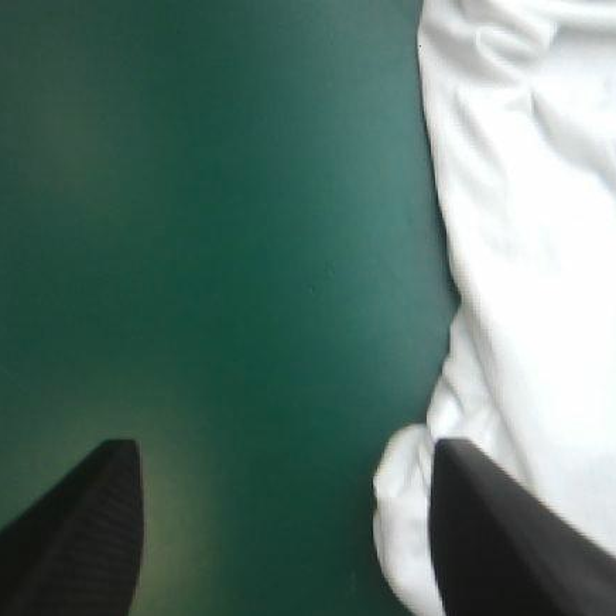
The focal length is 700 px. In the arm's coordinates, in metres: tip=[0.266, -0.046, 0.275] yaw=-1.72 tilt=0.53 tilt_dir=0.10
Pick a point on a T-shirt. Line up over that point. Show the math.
T-shirt: at (587, 283)
Going straight down, the gripper lands at: (354, 435)
Error right in the image ≈ 0.107 m
Error up in the image ≈ 0.065 m
Image right, in the arm's axes = (cos(yaw), sin(yaw)) = (cos(-1.72), sin(-1.72)) = (-0.149, -0.989)
Image up, in the arm's axes = (-sin(yaw), cos(yaw)) = (0.989, -0.149)
Move = error right · image right + error up · image up = 0.107 · (-0.149, -0.989) + 0.065 · (0.989, -0.149) = (0.048, -0.116) m
Target = tip + move = (0.266, -0.046) + (0.048, -0.116) = (0.314, -0.162) m
Length of the move = √(0.048² + (-0.116)²) = 0.126 m
Lined up before the move (within 0.02 m)? 0.126 ≥ 0.02, so no
